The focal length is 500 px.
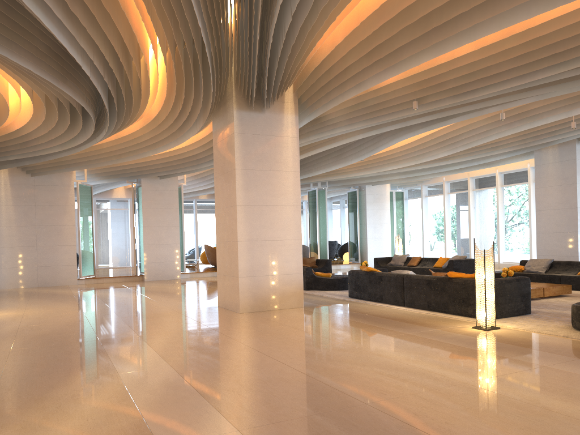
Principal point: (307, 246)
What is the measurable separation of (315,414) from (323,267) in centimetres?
1294

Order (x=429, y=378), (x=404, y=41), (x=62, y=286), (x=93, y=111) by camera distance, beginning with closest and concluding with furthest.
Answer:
(x=429, y=378)
(x=404, y=41)
(x=93, y=111)
(x=62, y=286)

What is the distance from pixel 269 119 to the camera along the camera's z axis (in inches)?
353

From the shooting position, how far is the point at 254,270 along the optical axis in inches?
348

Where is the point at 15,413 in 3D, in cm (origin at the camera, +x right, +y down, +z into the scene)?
(-217, 125, 374)

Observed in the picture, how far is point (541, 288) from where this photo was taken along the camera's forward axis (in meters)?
9.27

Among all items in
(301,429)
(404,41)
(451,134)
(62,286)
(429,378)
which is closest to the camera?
(301,429)

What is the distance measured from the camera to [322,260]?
16.8m

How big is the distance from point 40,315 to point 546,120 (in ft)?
34.8

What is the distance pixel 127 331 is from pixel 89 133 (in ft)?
16.8

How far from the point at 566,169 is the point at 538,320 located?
7733 mm

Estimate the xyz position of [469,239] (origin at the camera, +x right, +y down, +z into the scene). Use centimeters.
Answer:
(630, -28, 1954)

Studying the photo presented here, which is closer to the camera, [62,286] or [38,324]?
[38,324]

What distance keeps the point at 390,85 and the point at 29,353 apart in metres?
6.96

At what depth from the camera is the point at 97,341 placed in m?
6.52

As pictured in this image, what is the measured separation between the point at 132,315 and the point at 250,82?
449cm

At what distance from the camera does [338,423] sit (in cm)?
335

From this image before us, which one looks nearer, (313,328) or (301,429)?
(301,429)

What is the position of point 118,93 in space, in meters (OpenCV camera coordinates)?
(-3.84, -3.11, 10.23)

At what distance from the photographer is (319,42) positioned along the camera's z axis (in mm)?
7231

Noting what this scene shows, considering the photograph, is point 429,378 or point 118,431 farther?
point 429,378

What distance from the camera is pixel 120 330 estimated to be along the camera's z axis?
731cm

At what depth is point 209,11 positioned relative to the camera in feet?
17.5
